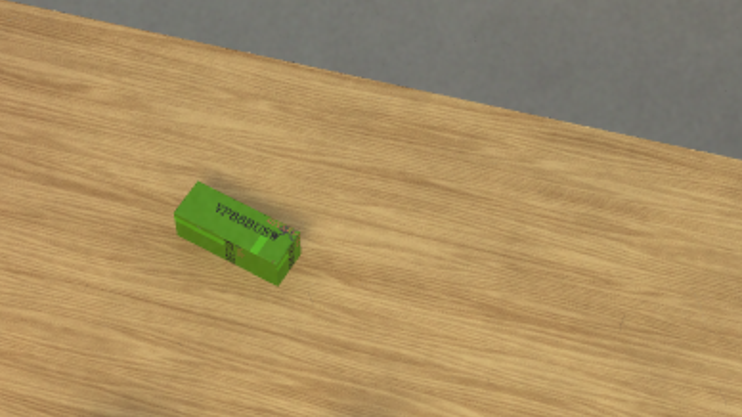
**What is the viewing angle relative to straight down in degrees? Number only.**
33

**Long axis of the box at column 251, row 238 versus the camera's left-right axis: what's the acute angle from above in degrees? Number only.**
30

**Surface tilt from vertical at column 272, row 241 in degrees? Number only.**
90

